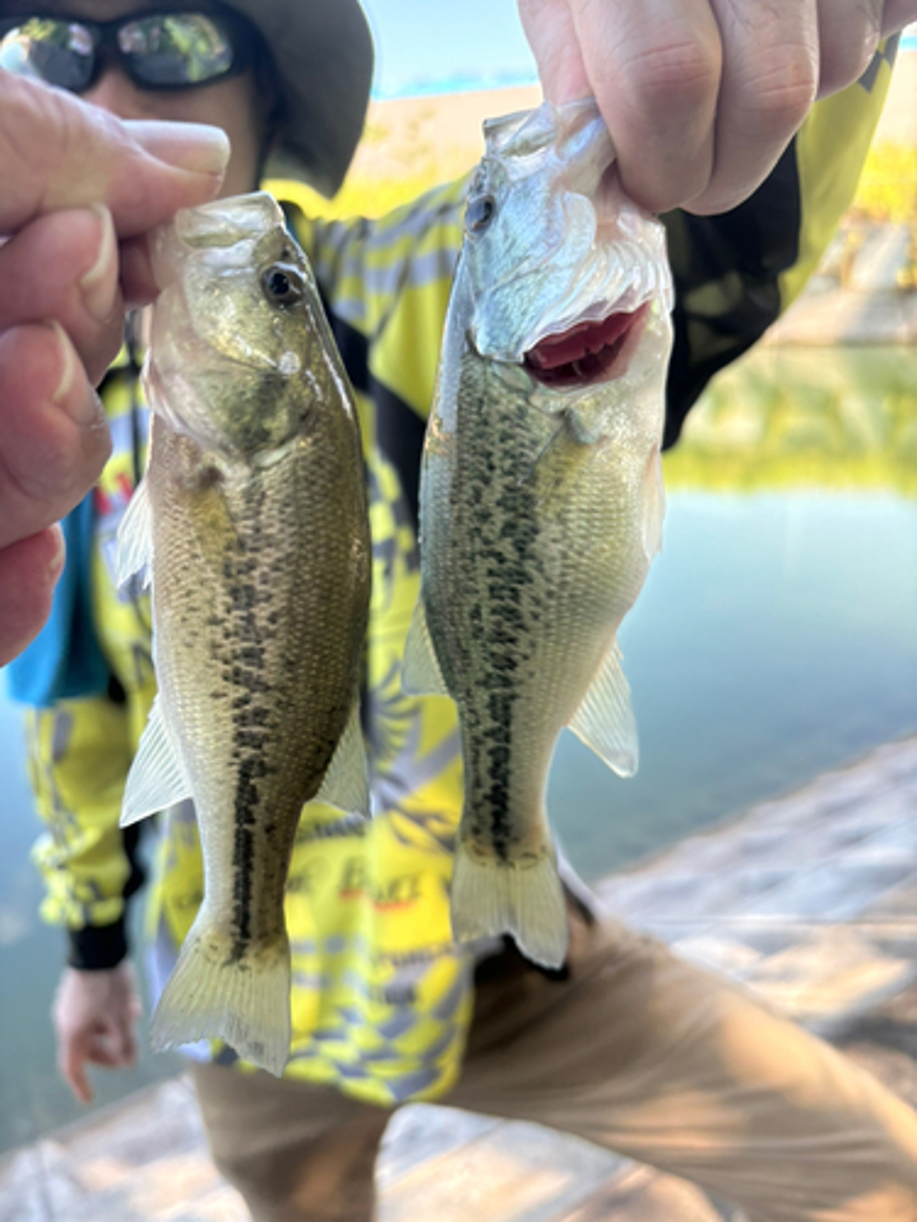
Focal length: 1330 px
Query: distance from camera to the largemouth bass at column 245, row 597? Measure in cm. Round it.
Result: approximately 22 cm
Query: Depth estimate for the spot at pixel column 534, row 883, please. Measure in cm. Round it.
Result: approximately 26 cm
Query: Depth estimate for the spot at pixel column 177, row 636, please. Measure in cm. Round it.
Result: approximately 23 cm
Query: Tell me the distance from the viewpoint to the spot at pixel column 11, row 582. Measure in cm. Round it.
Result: approximately 23 cm
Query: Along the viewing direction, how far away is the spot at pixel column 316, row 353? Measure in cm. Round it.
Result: approximately 23 cm
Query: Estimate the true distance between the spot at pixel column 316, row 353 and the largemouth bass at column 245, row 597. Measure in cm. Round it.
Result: approximately 4 cm
